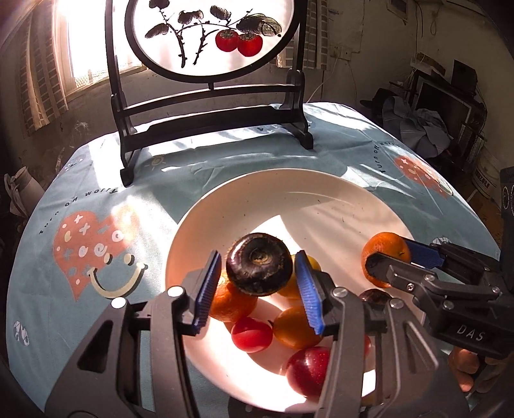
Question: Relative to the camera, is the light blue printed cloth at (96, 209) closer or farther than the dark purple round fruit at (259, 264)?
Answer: farther

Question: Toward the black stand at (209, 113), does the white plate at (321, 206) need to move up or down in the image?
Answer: up

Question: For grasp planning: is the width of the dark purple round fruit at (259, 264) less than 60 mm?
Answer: Yes.

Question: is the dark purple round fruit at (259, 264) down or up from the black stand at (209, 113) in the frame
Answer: down

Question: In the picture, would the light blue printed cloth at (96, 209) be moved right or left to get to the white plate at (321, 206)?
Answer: right

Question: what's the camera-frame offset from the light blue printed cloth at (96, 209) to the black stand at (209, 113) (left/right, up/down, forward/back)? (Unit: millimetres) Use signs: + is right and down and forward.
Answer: +152, -178, +110

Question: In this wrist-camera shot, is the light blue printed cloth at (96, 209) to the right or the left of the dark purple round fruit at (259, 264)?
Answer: left

